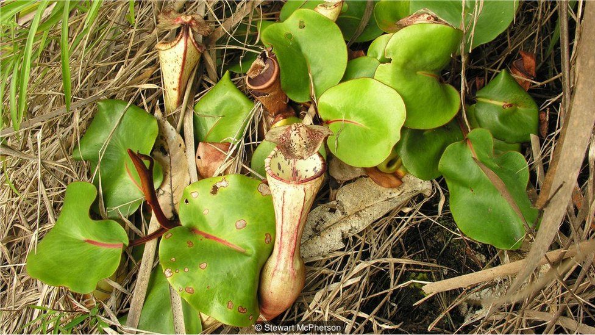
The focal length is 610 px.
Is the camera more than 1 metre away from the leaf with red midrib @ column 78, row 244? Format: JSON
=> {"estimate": false}
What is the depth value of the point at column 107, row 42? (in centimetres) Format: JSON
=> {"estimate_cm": 78.4}
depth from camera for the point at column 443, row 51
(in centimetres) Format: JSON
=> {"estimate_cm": 63.1}
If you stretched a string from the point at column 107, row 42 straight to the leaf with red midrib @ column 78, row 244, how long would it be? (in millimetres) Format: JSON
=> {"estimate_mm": 271}
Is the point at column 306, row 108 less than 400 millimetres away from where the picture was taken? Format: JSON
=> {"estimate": false}
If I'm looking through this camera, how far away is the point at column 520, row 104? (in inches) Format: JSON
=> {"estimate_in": 26.6}
